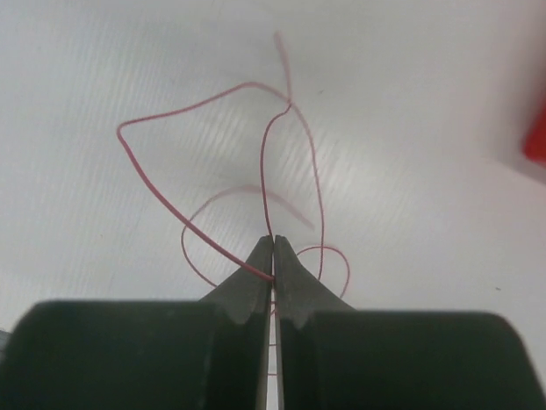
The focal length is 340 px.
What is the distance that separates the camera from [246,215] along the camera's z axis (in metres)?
0.254

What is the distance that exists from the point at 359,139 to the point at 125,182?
0.558 feet

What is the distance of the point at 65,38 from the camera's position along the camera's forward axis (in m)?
0.224

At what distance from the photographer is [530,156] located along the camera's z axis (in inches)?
9.55

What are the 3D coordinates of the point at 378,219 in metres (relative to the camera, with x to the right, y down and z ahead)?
(0.080, 0.011, 0.259)

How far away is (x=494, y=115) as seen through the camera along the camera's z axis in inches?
9.71

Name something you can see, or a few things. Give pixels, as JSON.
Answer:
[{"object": "single pink-red cable", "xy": [262, 161]}]

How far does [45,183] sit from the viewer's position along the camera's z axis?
0.796 ft

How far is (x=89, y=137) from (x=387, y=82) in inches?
8.29

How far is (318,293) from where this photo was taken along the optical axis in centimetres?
8.6

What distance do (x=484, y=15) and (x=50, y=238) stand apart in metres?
0.346

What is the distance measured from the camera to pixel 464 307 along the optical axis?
280mm

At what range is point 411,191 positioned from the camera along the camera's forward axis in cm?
25.6

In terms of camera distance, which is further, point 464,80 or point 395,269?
point 395,269

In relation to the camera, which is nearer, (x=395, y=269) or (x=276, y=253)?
(x=276, y=253)

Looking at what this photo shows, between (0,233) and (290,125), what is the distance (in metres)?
0.226

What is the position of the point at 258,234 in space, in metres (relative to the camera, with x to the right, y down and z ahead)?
(-0.011, 0.022, 0.258)

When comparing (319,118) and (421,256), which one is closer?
(319,118)
